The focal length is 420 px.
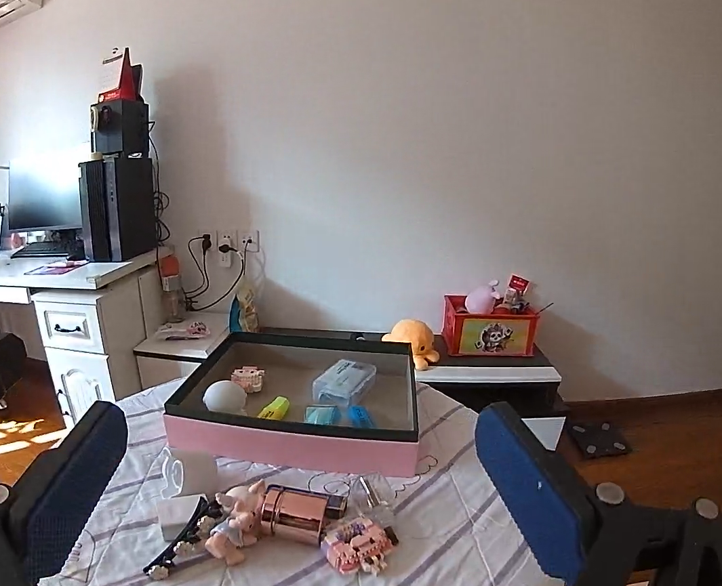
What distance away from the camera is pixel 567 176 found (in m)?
1.495

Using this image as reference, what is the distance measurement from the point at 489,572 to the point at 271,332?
4.656 feet

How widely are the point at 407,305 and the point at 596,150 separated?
1.036m

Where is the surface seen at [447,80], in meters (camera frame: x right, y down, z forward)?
(0.350, -0.794, 1.420)

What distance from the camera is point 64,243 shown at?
4.789 feet

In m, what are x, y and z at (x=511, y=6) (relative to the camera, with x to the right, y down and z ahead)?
(0.661, -1.140, 1.325)

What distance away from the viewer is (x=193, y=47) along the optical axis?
138.4cm

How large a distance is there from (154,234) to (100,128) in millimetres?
479

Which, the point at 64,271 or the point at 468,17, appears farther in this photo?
the point at 468,17

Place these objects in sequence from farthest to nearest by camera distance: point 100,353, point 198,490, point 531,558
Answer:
1. point 100,353
2. point 198,490
3. point 531,558

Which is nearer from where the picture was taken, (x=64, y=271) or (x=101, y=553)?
(x=101, y=553)

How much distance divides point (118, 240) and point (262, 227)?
0.553 metres

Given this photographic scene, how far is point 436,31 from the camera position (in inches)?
53.91

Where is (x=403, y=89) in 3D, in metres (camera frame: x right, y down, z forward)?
(0.180, -0.755, 1.433)

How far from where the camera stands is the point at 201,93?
143.6 centimetres

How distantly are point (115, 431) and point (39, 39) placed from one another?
2.352 meters

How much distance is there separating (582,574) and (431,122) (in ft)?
5.198

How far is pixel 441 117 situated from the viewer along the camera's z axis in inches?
57.36

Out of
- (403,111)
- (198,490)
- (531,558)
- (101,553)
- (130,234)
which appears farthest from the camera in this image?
(403,111)

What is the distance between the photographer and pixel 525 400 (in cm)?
134.7

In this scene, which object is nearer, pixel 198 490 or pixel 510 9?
pixel 198 490

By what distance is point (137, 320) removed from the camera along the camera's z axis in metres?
1.319

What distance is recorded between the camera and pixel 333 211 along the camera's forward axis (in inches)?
61.08
